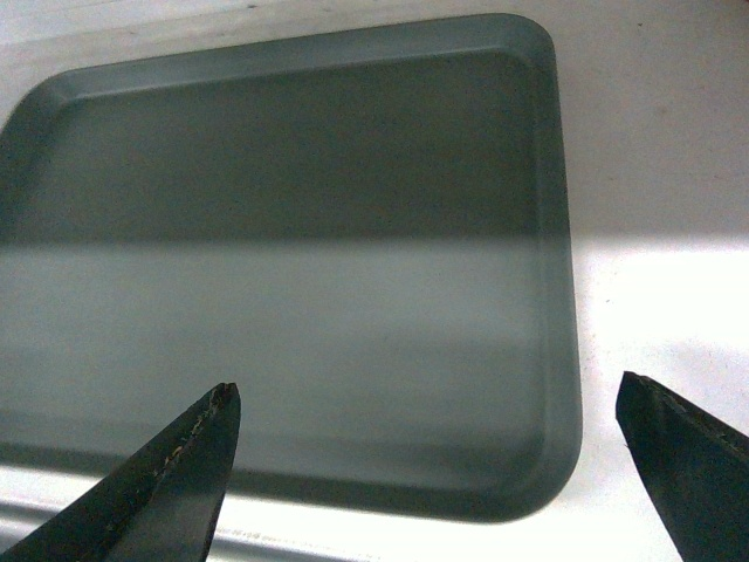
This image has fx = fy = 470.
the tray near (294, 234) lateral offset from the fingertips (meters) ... left: 0.05
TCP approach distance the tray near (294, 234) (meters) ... 0.13
